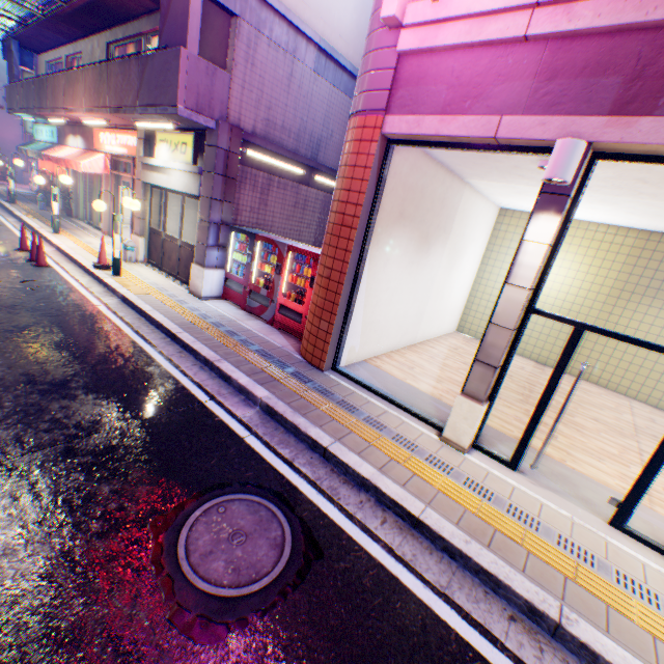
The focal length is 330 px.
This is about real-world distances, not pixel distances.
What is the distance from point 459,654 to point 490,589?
756mm

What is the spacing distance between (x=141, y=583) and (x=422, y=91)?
6.52m

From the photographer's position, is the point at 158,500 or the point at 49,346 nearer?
the point at 158,500

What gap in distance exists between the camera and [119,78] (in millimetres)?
8719

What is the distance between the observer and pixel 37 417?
4.06m

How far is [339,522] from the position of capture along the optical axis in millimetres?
3615

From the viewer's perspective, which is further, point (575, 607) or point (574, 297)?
point (574, 297)

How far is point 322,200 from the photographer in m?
11.3

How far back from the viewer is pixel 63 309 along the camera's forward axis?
23.2ft

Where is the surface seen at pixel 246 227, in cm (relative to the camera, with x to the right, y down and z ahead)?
(-245, -298, 949)

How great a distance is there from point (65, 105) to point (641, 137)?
52.3 ft

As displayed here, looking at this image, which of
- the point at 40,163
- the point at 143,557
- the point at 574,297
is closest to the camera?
the point at 143,557

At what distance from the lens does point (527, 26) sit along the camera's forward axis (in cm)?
384

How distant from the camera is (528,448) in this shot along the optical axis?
18.2 ft

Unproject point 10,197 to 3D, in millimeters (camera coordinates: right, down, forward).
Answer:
(-16397, -6861, 16953)

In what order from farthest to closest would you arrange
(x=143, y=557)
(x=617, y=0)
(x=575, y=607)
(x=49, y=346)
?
1. (x=49, y=346)
2. (x=617, y=0)
3. (x=575, y=607)
4. (x=143, y=557)

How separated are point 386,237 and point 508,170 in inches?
100

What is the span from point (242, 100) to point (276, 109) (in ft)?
3.54

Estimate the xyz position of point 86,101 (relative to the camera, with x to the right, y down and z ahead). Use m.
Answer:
(-7.62, -7.16, 10.30)

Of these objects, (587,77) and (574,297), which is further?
(574,297)

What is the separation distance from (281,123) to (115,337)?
7.01 m

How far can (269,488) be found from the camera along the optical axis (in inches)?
151

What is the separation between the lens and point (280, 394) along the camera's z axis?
213 inches
